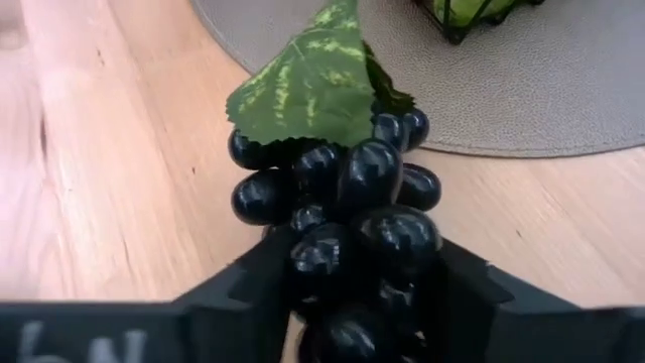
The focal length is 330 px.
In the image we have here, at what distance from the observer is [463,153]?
14.2 cm

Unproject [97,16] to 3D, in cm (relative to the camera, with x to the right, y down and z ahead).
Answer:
(-13.1, -9.6, 19.0)

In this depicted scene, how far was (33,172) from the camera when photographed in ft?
0.506

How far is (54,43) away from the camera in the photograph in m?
0.185

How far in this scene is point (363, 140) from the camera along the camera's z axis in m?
0.087

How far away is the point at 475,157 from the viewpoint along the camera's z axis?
5.59 inches

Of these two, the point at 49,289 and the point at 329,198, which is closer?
the point at 329,198

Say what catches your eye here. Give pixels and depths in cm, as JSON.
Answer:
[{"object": "green leaf", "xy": [306, 86], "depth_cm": 9.6}]

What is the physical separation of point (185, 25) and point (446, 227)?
0.172 metres

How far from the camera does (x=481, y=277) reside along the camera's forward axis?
69 mm

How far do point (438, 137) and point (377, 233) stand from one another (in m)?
0.086

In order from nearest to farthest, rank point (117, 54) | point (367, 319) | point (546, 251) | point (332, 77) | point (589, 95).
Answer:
point (367, 319), point (332, 77), point (546, 251), point (589, 95), point (117, 54)

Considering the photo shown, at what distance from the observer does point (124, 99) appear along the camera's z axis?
0.547ft

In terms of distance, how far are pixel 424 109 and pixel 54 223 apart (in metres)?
0.174

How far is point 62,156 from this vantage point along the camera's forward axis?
6.16 inches

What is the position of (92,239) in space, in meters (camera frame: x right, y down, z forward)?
(-0.099, 0.025, 0.140)

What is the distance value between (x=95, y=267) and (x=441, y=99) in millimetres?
168

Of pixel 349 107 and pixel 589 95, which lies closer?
pixel 349 107
